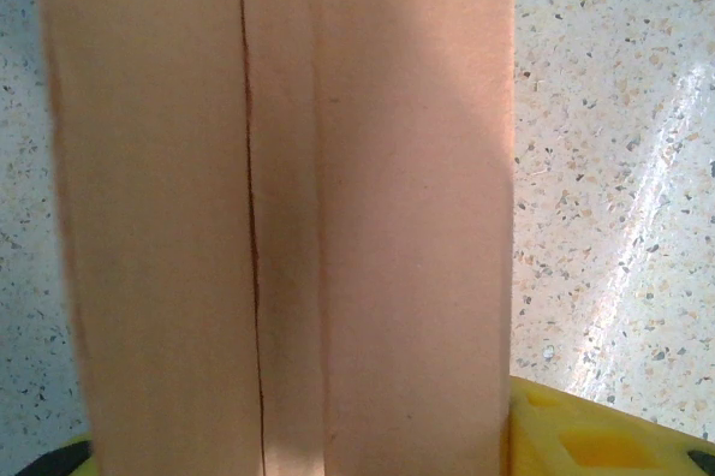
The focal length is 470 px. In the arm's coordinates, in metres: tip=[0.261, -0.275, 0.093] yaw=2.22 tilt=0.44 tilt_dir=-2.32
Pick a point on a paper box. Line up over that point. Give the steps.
Paper box: pixel (289, 230)
Going straight down, the gripper lands at: (390, 400)
Offset right in the picture: about -0.012 m
Offset up in the picture: about 0.035 m
Picture right, in the arm's axes = (cos(yaw), sin(yaw)) = (cos(2.22), sin(2.22)) = (-0.605, 0.797)
Picture up, in the arm's axes = (-sin(yaw), cos(yaw)) = (-0.797, -0.605)
Move = offset right * picture right + offset up * picture up = -0.012 * (-0.605, 0.797) + 0.035 * (-0.797, -0.605) = (-0.021, -0.031) m
Goal = tip + move = (0.261, -0.275) + (-0.021, -0.031) = (0.240, -0.306) m
Distance to move = sqrt((-0.021)^2 + (-0.031)^2) = 0.037 m
Lined up already (within 0.02 m)? 0.037 >= 0.02, so no
